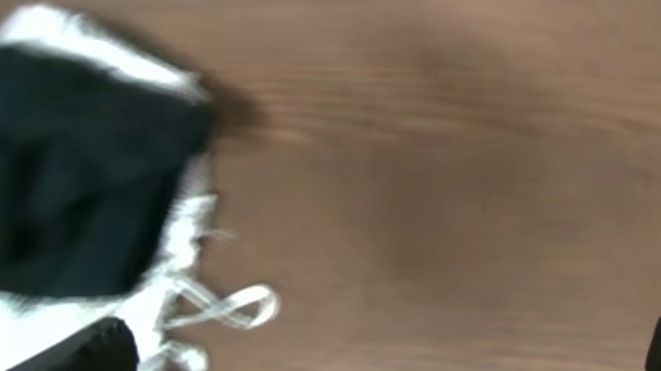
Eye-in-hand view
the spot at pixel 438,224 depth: 15.9 inches
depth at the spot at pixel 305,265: 16.2 inches
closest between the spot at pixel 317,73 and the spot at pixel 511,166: the spot at pixel 511,166
